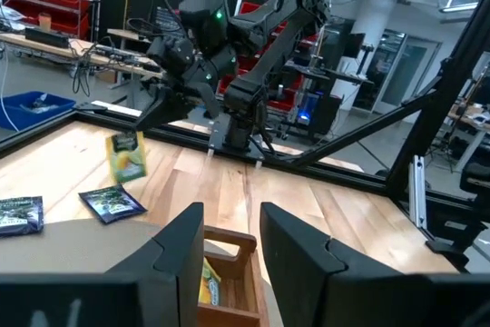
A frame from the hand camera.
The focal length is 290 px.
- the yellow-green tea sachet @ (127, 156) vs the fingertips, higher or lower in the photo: higher
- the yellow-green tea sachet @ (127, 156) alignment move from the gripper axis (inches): 5.1 left; 3.2 down
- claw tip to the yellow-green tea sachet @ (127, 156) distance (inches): 13.9
